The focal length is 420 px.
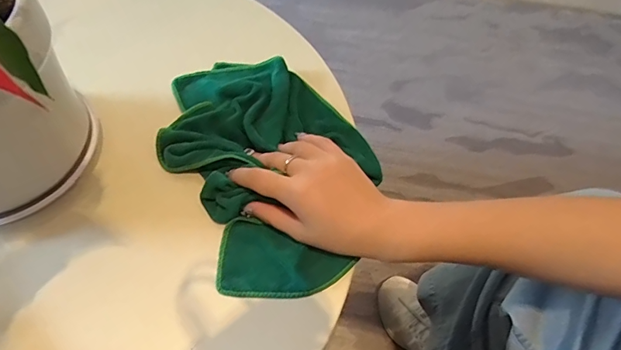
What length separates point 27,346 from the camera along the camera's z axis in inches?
12.25

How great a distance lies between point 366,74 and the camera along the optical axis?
1183mm

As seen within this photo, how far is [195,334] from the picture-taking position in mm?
321

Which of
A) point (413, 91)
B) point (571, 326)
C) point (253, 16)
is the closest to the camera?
point (571, 326)

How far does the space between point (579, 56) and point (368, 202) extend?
1.068 metres

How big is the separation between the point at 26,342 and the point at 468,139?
93.6 centimetres

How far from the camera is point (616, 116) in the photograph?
1.048m

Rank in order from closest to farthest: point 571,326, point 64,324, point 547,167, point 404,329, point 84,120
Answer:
point 64,324
point 571,326
point 84,120
point 404,329
point 547,167

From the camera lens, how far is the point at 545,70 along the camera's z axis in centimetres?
112.3

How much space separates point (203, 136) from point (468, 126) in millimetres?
793

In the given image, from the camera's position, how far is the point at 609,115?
3.432 feet

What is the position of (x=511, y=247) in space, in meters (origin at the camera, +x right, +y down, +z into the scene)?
(0.147, 0.053, 0.307)

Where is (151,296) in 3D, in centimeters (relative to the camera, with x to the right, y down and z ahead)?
(-12.7, 9.6, 33.3)

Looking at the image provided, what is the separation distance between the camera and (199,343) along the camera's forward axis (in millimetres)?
318

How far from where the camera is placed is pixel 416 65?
1.137m

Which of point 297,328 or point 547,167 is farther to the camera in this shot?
point 547,167

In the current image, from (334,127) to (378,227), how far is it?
5.37 inches

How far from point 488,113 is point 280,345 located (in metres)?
0.928

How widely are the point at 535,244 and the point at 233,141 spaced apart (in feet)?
0.888

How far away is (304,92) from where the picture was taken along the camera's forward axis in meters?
0.457

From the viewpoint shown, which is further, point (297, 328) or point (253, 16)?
point (253, 16)

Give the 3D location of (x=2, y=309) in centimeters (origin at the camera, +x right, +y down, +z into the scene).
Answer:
(-24.0, 10.5, 32.6)

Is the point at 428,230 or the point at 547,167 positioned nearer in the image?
the point at 428,230
